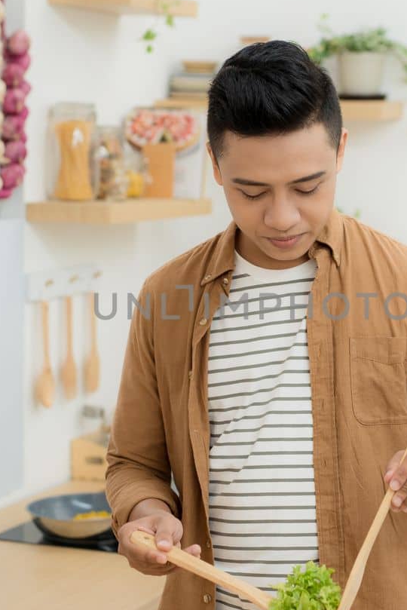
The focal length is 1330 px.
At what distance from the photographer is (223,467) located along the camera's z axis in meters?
1.82

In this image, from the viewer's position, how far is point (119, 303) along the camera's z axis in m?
3.76

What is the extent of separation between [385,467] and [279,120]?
1.65 ft

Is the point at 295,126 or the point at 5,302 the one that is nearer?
the point at 295,126

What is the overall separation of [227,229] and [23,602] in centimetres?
105

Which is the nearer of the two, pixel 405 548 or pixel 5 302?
pixel 405 548

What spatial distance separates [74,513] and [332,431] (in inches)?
59.0

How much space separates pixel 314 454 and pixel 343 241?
305mm

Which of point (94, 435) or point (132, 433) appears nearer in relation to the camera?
point (132, 433)

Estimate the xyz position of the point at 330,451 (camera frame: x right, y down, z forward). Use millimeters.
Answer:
(171, 196, 1781)

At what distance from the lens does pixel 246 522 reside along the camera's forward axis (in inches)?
71.0

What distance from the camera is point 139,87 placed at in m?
3.81

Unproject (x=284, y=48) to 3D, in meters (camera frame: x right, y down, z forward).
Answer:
(0.10, -0.33, 1.71)

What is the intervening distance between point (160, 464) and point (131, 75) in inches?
79.6

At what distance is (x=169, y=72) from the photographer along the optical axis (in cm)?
401

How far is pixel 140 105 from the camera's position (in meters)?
3.83

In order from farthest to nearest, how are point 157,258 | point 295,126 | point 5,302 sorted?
point 157,258, point 5,302, point 295,126

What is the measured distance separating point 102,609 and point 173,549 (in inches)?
40.4

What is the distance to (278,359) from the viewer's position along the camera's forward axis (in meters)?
1.82

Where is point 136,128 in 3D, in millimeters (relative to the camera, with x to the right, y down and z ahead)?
(-181, -480, 3632)

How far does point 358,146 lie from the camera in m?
3.92

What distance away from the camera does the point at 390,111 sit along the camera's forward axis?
12.3 feet

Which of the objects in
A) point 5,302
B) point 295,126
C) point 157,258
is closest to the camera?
point 295,126
